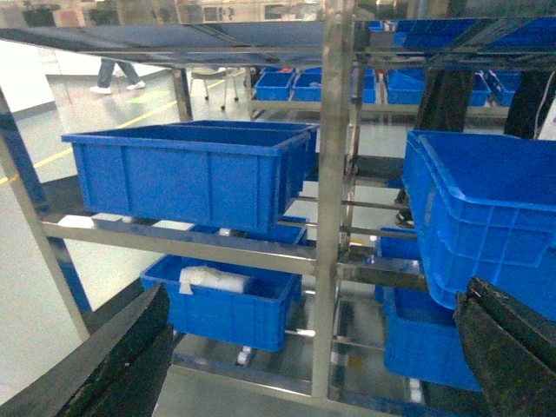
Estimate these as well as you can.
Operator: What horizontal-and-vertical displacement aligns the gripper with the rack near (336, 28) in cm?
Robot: right 5.9, up 4.9
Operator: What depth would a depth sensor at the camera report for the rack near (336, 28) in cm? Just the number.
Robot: 44.6
